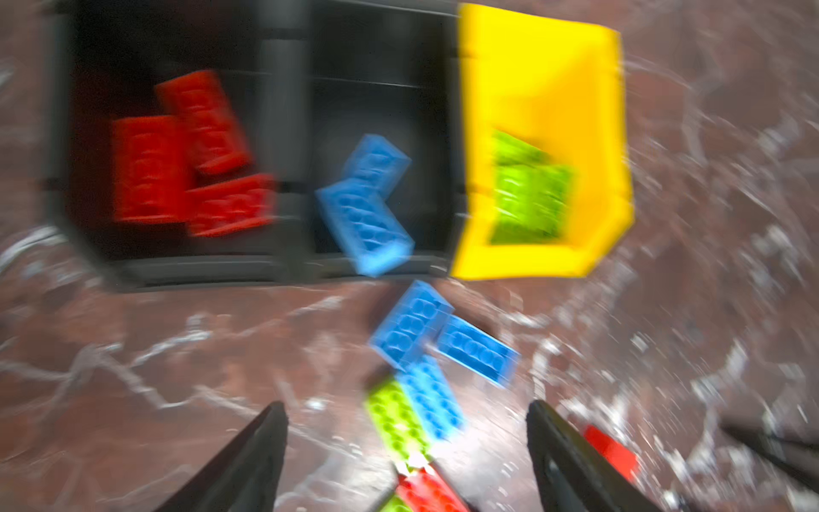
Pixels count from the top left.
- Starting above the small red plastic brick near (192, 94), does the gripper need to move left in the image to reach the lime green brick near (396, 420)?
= no
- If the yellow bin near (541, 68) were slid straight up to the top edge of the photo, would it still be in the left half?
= no
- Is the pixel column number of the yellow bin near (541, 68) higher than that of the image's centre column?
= yes
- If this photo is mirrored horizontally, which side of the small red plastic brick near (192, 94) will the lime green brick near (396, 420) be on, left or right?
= left
